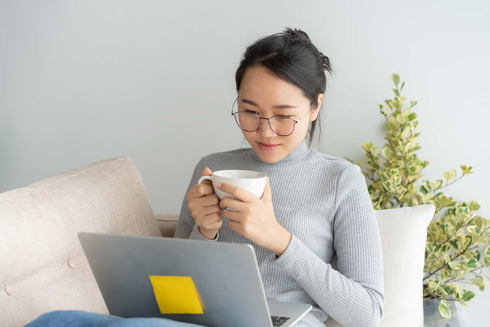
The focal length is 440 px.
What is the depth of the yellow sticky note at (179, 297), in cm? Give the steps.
Opposite edges: (149, 276), (203, 313)
Real span ≈ 11.6 cm
Span in pixels = √((203 - 149)² + (313 - 276)²) = 65 px
Distance from the camera = focal length · real span / span in pixels = 440 · 11.6 / 65 = 78.5 cm
